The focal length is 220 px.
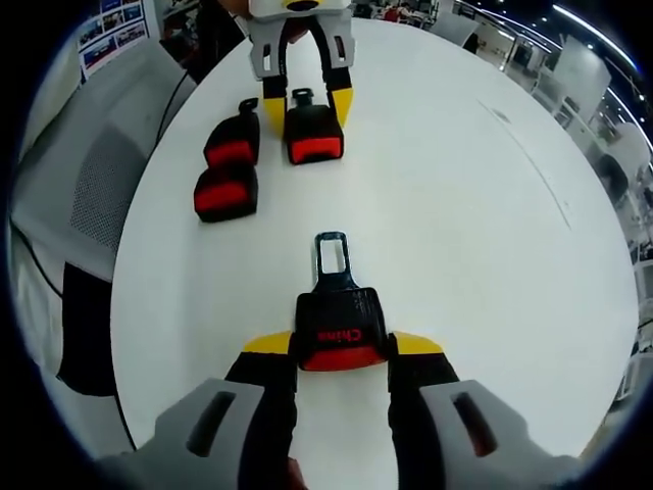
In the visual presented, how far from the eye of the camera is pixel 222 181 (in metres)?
0.145

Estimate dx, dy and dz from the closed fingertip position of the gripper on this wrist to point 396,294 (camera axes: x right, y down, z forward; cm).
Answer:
(4.1, -2.7, 2.0)

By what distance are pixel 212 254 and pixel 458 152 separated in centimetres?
29.3

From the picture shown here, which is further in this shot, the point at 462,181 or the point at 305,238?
the point at 462,181

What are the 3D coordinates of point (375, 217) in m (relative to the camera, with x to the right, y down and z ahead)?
(0.035, -0.022, 0.173)

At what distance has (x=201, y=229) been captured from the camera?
0.541 feet

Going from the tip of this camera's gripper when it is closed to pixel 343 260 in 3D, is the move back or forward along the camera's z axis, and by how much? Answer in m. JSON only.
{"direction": "forward", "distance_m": 0.024}

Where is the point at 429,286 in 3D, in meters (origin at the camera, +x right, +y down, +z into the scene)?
(0.072, 0.031, 0.148)

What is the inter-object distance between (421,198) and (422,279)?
78 millimetres

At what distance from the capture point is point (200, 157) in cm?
20.8

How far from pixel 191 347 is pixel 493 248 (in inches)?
10.58

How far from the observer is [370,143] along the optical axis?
0.218 meters

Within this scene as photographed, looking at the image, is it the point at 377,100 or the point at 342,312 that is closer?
the point at 342,312

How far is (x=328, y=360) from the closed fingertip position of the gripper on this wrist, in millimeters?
21

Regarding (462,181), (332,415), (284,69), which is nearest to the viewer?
(332,415)

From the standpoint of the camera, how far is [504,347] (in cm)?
12.3

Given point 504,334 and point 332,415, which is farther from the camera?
point 504,334

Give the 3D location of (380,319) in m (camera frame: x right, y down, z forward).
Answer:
(0.028, 0.043, 0.119)

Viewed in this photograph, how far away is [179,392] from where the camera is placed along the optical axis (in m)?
0.103

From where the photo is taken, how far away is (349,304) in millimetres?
123

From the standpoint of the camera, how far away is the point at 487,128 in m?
0.268

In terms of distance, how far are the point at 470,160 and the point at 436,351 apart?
24.4 cm

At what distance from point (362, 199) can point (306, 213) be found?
1.94 inches

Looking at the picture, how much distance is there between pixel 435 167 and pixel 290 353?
0.220 m

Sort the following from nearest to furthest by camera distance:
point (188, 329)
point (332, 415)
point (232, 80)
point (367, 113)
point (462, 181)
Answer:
point (332, 415)
point (188, 329)
point (462, 181)
point (367, 113)
point (232, 80)

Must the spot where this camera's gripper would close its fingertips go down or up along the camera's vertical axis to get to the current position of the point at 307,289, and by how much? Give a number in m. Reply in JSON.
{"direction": "up", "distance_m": 0.031}

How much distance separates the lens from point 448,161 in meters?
0.213
